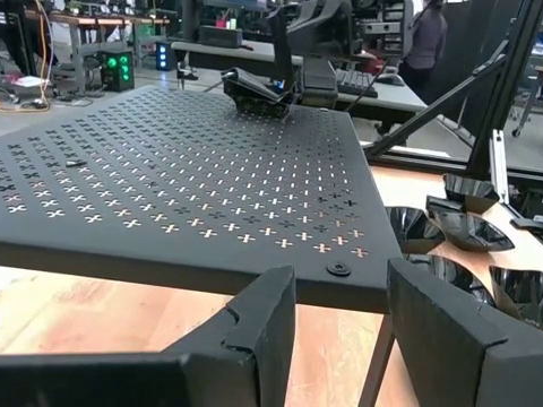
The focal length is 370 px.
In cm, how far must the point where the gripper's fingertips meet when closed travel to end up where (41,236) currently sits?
10.1

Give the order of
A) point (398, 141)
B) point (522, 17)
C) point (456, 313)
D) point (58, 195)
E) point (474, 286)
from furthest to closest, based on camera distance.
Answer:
point (398, 141), point (522, 17), point (474, 286), point (58, 195), point (456, 313)

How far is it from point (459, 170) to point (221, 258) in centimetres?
77.3

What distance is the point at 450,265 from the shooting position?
37.6 cm

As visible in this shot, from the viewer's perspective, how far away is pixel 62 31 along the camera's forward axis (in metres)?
4.491

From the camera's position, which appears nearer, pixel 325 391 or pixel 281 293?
pixel 281 293

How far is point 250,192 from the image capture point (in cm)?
17.7

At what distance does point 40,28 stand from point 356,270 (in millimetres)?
4912

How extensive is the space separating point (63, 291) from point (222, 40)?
1019 millimetres

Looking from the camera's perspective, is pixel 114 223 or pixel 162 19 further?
pixel 162 19

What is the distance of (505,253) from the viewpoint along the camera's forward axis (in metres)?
0.484

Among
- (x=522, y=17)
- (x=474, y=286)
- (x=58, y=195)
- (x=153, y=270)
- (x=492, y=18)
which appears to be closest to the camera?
(x=153, y=270)

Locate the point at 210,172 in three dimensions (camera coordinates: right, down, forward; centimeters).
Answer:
(-3.1, -1.6, 19.3)

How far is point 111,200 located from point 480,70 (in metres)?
0.760

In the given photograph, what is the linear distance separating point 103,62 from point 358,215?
5521 mm

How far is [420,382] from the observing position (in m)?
0.079

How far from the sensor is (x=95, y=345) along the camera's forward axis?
0.310 metres

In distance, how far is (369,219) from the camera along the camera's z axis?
0.161m

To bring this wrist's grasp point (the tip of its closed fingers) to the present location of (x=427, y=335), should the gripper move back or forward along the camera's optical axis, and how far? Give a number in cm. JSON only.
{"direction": "back", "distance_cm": 3.3}

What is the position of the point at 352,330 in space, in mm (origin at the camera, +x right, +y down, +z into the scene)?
(77, 120, 338)

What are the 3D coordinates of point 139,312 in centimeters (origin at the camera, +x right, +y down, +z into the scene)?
(-12.1, 10.1, 34.7)

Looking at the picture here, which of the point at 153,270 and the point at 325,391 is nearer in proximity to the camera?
the point at 153,270

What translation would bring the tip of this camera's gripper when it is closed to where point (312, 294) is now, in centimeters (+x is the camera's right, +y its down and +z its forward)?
(-0.6, 1.0, 1.2)

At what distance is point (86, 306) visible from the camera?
1.148 ft

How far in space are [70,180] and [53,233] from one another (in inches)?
1.79

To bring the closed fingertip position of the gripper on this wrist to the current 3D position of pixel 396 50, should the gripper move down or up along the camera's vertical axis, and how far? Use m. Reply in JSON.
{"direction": "up", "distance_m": 0.184}

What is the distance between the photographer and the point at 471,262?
0.451 metres
